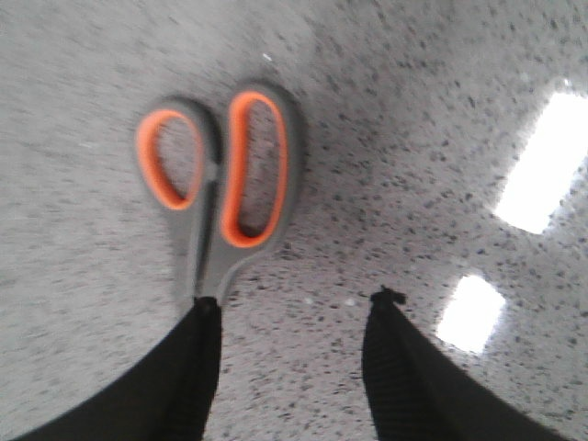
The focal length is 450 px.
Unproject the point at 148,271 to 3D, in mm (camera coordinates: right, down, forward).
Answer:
(-70, 33, 216)

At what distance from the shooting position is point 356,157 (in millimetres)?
179

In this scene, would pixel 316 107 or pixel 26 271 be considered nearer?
pixel 316 107

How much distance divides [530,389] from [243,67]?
16.8cm

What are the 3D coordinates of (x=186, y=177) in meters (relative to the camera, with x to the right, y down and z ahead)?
(-0.049, -0.011, 0.204)

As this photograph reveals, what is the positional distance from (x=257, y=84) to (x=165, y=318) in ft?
0.384

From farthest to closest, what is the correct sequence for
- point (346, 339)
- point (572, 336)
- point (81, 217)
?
1. point (81, 217)
2. point (346, 339)
3. point (572, 336)

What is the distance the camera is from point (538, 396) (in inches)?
6.69

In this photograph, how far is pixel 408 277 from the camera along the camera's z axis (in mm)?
179

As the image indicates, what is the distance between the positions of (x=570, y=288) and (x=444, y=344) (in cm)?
4.9

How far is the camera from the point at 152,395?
71 mm

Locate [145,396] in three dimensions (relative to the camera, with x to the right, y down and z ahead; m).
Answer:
(-0.023, 0.030, 0.070)

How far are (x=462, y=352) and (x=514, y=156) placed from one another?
7.7cm

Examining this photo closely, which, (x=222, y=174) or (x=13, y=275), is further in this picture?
(x=13, y=275)

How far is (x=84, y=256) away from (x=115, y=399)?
0.572 feet

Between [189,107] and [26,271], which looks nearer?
[189,107]

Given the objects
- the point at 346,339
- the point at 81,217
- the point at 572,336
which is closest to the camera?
the point at 572,336

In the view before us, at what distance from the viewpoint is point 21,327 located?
0.244 m

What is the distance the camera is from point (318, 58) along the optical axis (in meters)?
0.179

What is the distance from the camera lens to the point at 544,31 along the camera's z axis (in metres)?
0.155

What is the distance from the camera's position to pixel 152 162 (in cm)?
20.2

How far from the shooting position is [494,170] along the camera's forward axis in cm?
16.5

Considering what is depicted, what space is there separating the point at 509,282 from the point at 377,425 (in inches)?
3.59
